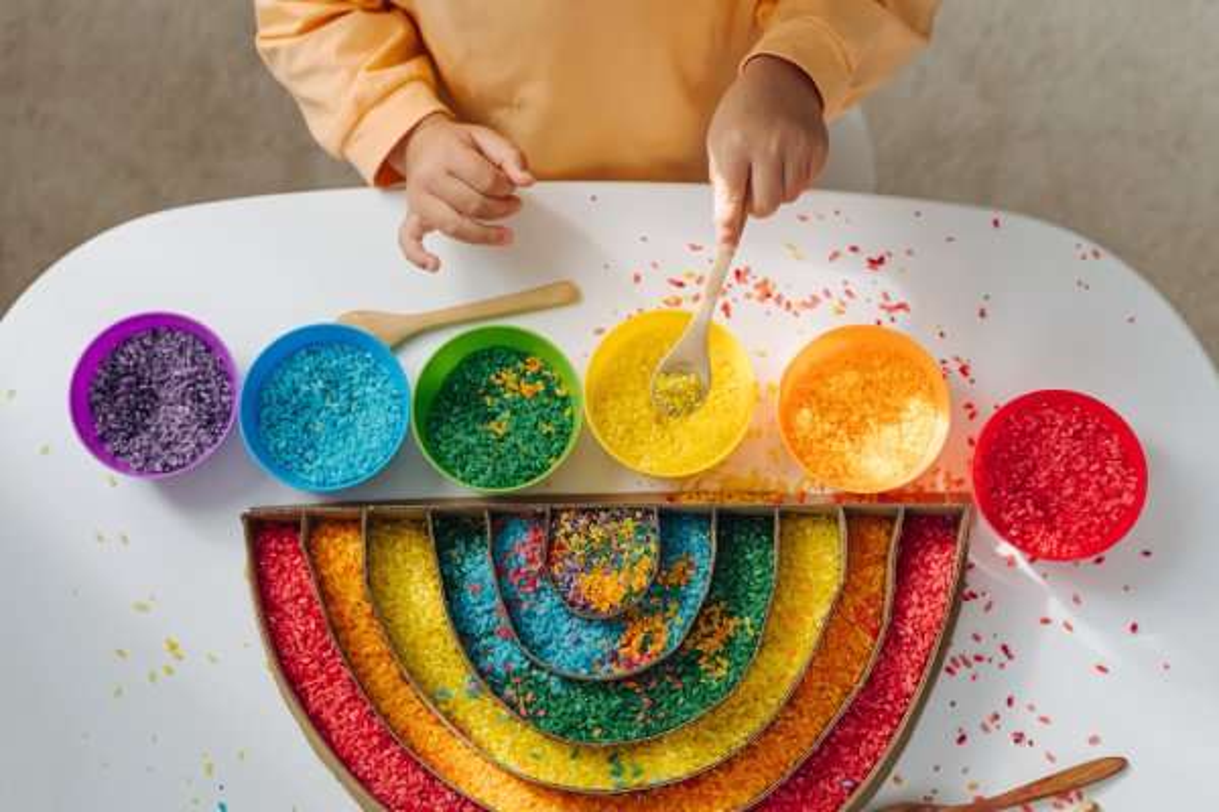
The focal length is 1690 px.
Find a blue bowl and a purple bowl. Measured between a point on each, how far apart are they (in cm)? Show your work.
Blue bowl: pixel (281, 356), depth ~ 92.4 cm
Purple bowl: pixel (104, 352), depth ~ 92.7 cm
Offset across the image ~ 9.7 cm
Depth offset = 92.7 - 92.4 = 0.3 cm
Straight-line distance = sqrt(offset across the image**2 + depth offset**2) = sqrt(9.7**2 + 0.3**2) = 9.7 cm
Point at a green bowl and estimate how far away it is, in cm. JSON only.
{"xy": [458, 356], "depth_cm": 93.1}
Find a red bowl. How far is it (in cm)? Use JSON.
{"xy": [1055, 463], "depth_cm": 90.3}
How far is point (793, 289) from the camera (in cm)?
93.6
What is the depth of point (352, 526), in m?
0.913
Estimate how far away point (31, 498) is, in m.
0.930
